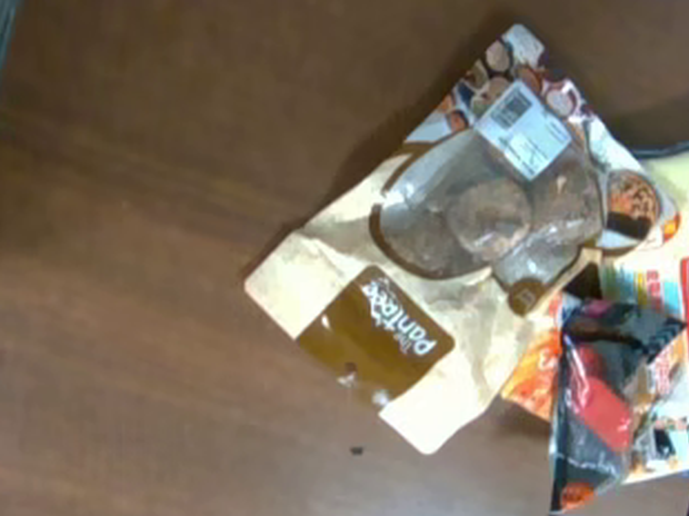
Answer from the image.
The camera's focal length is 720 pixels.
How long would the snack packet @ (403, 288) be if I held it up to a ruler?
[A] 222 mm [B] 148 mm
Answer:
A
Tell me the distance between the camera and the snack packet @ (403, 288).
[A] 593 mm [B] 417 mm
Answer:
B
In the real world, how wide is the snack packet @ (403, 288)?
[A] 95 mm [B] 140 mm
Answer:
B
